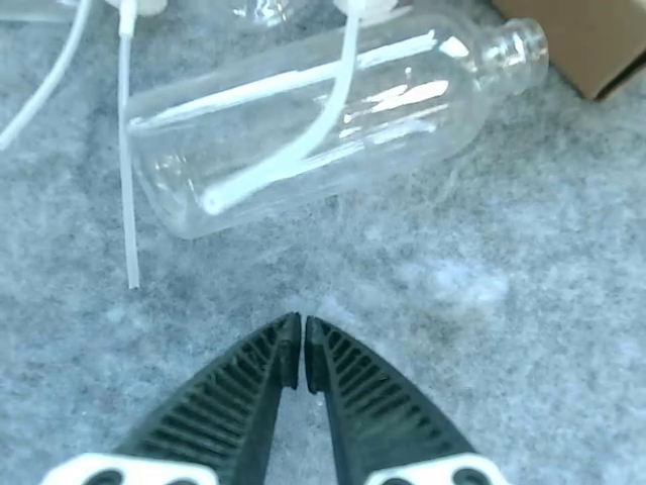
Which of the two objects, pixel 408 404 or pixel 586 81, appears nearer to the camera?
pixel 408 404

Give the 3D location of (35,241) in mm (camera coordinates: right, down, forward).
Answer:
(-96, 0, 146)

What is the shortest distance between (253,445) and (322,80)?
10.9 centimetres

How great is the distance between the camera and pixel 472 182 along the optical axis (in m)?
0.142

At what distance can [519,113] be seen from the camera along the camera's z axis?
14.5 centimetres

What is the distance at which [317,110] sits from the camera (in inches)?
5.73

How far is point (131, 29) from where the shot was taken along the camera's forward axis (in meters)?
0.154

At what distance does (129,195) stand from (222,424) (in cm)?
8.9

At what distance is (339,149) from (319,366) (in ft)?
0.219

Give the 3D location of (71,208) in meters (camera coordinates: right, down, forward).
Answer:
(-0.085, -0.011, 0.148)

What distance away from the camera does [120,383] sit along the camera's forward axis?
13.8 centimetres

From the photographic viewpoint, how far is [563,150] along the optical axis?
0.467 feet

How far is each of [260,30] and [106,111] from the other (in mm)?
58

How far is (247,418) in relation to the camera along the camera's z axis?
0.091m

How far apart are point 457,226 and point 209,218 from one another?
0.078 m

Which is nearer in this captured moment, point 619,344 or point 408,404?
point 408,404

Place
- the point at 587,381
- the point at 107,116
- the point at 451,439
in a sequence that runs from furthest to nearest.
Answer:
1. the point at 107,116
2. the point at 587,381
3. the point at 451,439

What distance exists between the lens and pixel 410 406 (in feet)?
0.308

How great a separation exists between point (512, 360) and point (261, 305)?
0.249 feet

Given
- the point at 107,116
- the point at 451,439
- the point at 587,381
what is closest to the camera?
the point at 451,439

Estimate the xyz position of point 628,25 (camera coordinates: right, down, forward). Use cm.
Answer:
(7.4, -5.5, 11.4)

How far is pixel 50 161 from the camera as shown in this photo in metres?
0.151
